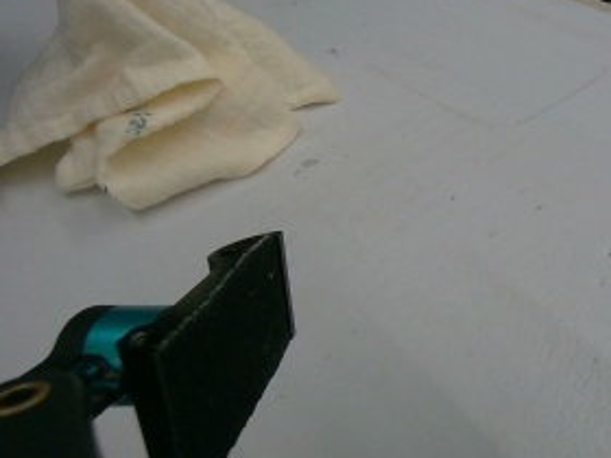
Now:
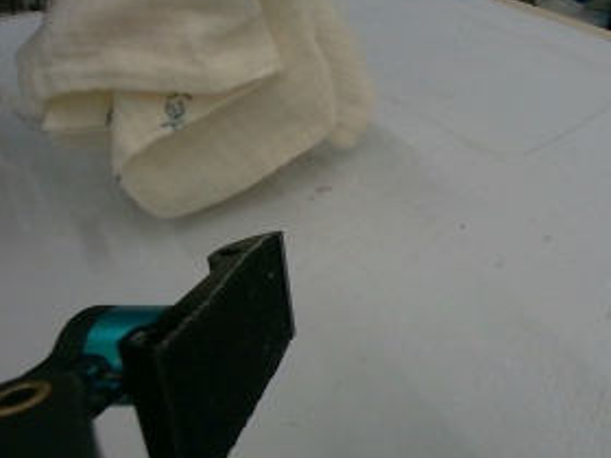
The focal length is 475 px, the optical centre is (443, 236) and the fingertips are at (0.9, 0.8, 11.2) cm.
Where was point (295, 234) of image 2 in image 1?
[282, 208]
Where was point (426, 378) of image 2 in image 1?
[418, 348]
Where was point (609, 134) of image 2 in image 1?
[602, 103]
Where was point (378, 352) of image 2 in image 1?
[369, 323]
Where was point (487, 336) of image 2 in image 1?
[479, 306]
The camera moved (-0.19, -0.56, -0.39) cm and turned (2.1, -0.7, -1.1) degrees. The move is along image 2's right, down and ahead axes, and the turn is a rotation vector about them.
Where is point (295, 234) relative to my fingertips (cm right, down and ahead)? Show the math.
Same point in image 1: (282, 208)
Lens distortion: small
Without the rotation = (282, 208) rotated by (-2.1, 0.7, 1.1) degrees = (289, 223)
Shift in y = 223 - 234 = -11 px
Pixels from centre = 223 - 236 = -13 px
Depth = (focal length * move down - pixels from centre * move ahead) / shift = (475 * (-0.56) - (-13) * (-0.39)) / (-11) = (-266 - 5.07) / (-11) = -271.07 / (-11) = 24.6 cm
Right of the camera = (x - centre x) * depth / focal length = (295 - 443) * 24.6 / 475 = -7.7 cm
Down from the camera = (y - centre y) * depth / focal length = (234 - 236) * 24.6 / 475 = -0.1 cm
Offset = (right, down, depth) - fingertips = (-7.7, -0.1, 24.6) - (0.9, 0.8, 11.2) = (-8.6, -0.9, 13.4) cm
Between the fingers? no
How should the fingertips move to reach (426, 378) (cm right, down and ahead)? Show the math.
Same point in image 1: (418, 348)
Lens distortion: small
Without the rotation = (418, 348) rotated by (-2.1, 0.7, 1.1) degrees = (421, 366)
Shift in y = 366 - 378 = -12 px
Pixels from centre = 366 - 236 = 130 px
Depth = (focal length * move down - pixels from centre * move ahead) / shift = (475 * (-0.56) - 130 * (-0.39)) / (-12) = (-266 - (-50.7)) / (-12) = -215.3 / (-12) = 17.9 cm
Right of the camera = (x - centre x) * depth / focal length = (426 - 443) * 17.9 / 475 = -0.6 cm
Down from the camera = (y - centre y) * depth / focal length = (378 - 236) * 17.9 / 475 = 5.4 cm
Offset = (right, down, depth) - fingertips = (-0.6, 5.4, 17.9) - (0.9, 0.8, 11.2) = (-1.5, 4.6, 6.7) cm
Between the fingers? no
